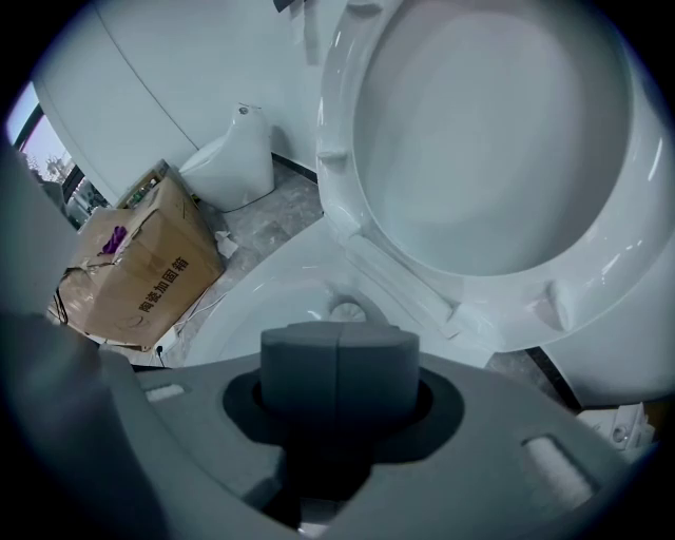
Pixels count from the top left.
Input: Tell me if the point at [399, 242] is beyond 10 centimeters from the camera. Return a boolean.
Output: true
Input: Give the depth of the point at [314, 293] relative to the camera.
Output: 31.0 centimeters
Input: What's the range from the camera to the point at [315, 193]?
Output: 102.9 centimeters
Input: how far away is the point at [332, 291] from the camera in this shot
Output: 31.1 centimeters
